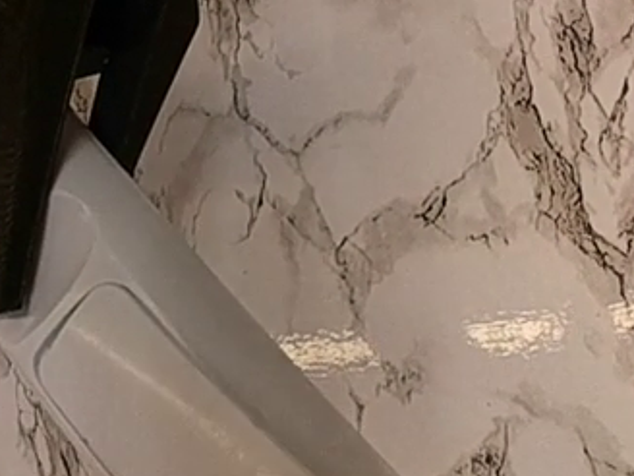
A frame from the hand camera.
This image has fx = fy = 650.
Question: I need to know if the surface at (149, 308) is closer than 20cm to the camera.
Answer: yes

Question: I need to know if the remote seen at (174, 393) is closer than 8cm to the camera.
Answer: no

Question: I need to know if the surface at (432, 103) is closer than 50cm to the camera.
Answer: yes

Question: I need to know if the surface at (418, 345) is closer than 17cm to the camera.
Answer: no

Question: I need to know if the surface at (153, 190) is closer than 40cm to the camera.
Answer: yes

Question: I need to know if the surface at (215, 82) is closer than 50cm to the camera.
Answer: yes

